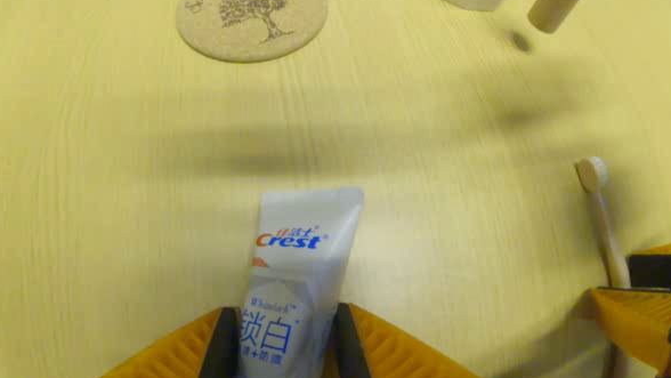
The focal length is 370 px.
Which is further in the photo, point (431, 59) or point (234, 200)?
point (431, 59)

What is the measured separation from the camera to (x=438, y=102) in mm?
196

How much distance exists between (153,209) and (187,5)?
0.154m

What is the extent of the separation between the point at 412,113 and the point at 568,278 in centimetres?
14.4

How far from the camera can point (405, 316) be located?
0.163 meters

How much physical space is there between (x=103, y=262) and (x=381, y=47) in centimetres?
20.6

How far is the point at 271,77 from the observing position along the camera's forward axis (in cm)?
18.9

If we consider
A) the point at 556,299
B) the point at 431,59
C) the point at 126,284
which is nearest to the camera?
the point at 126,284

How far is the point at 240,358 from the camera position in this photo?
0.124 meters

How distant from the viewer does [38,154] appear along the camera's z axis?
0.161 meters

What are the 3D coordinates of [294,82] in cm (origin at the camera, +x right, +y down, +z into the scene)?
(-2.1, -6.5, 19.0)

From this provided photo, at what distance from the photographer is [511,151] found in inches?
7.60

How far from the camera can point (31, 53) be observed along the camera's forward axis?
177mm

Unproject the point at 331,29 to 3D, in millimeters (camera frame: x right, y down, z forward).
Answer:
(0, -110, 203)

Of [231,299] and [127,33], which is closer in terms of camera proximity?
[231,299]

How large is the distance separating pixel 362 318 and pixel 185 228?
93 millimetres

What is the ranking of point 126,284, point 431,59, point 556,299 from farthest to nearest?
1. point 431,59
2. point 556,299
3. point 126,284

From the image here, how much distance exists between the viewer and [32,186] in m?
0.156

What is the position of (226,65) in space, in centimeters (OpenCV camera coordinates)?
(-6.1, -7.9, 18.9)

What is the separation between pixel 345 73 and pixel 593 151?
0.581 feet

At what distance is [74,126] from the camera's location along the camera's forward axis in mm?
168

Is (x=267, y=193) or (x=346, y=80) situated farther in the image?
(x=346, y=80)

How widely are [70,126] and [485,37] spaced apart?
274 mm
